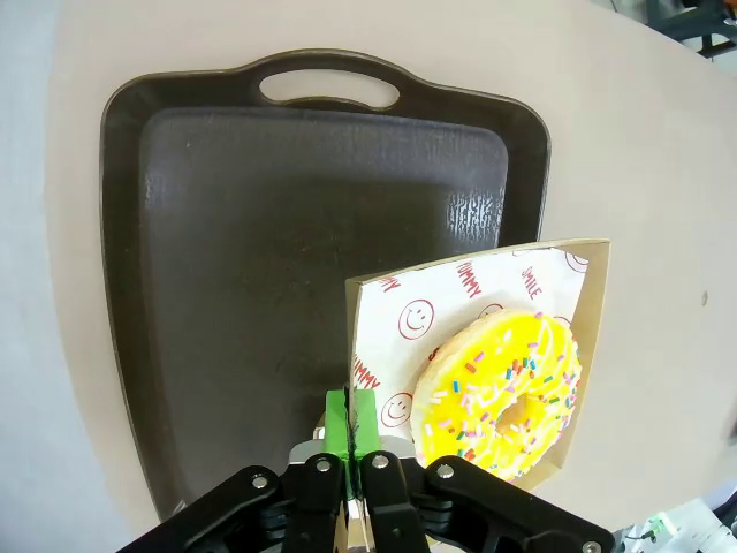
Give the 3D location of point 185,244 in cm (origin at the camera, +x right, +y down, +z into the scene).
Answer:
(-12.0, -2.8, 26.9)

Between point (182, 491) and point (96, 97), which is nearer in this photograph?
point (96, 97)

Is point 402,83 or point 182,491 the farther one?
point 182,491

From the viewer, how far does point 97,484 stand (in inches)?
12.60

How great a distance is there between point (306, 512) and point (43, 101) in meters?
0.32

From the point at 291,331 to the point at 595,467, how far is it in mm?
379

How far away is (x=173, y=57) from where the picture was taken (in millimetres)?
232

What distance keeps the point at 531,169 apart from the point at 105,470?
17.44 inches

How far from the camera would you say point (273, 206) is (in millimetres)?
270

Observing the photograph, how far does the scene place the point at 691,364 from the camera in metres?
0.38

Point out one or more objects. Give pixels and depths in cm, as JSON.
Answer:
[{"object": "cardboard tray", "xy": [582, 301], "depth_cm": 19.5}]

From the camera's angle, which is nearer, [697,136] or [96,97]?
[96,97]

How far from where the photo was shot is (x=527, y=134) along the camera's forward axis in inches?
10.07

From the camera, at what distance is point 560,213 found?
0.30 m

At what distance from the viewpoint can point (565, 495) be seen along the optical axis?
1.324ft

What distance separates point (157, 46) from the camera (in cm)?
22.8

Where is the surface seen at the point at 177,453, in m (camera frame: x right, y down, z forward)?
(-0.158, 0.145, 0.318)

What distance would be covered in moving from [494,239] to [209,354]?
22.7cm
